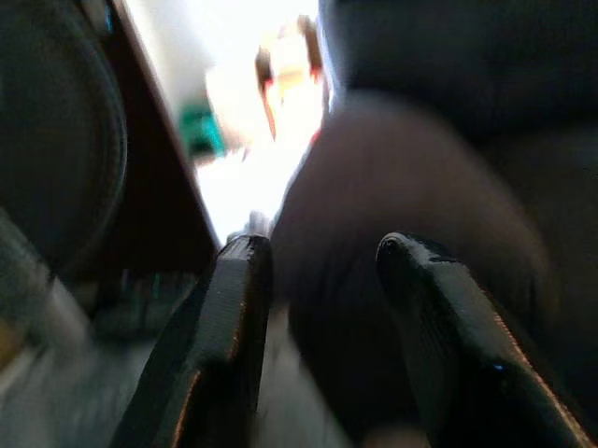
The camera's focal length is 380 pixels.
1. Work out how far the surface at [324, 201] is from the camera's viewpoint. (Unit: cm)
37.4
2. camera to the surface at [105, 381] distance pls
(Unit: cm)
45.1
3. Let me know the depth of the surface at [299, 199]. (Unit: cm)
40.0
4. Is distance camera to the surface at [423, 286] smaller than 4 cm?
No
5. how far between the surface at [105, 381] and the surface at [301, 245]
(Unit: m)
0.309
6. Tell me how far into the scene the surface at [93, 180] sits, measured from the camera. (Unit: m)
0.376
